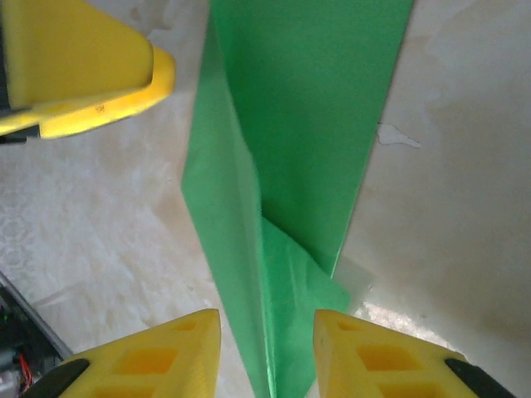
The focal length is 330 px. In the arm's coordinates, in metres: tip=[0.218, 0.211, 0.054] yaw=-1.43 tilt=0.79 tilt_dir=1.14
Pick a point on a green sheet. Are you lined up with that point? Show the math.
Green sheet: pixel (295, 70)
Going straight down, the gripper lands at: (337, 290)
Gap right in the image ≈ -0.018 m
Gap up in the image ≈ 0.085 m
Image right, in the arm's axes = (cos(yaw), sin(yaw)) = (cos(-1.43), sin(-1.43)) = (0.140, -0.990)
Image up, in the arm's axes = (-sin(yaw), cos(yaw)) = (0.990, 0.140)
Move = gap right × image right + gap up × image up = -0.018 × (0.140, -0.990) + 0.085 × (0.990, 0.140) = (0.082, 0.030) m
Goal = tip + move = (0.218, 0.211) + (0.082, 0.030) = (0.300, 0.241) m
Distance to move = √(0.082² + 0.030²) = 0.087 m
Lined up (within 0.02 m)? 0.087 ≥ 0.02, so no
